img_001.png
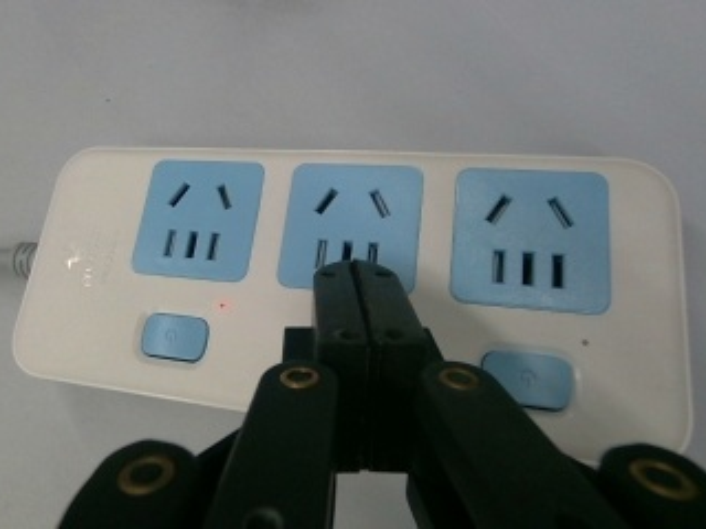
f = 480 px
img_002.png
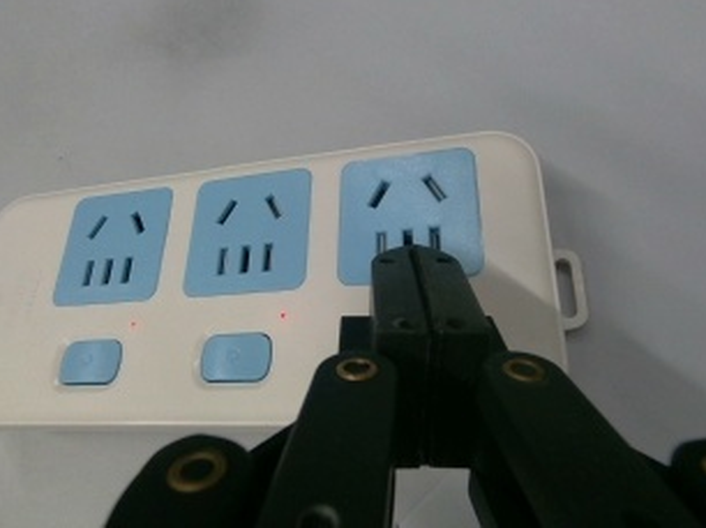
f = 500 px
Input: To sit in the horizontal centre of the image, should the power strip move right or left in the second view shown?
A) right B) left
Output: A
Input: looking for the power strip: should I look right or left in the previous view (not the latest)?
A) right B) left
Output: A
